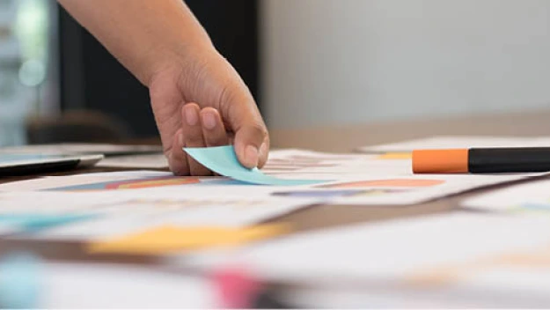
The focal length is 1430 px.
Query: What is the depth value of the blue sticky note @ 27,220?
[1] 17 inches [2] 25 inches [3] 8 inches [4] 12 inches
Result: [2] 25 inches
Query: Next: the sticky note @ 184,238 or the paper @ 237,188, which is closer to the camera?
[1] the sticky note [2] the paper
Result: [1] the sticky note
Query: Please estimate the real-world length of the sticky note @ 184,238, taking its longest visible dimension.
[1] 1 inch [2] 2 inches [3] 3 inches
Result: [3] 3 inches
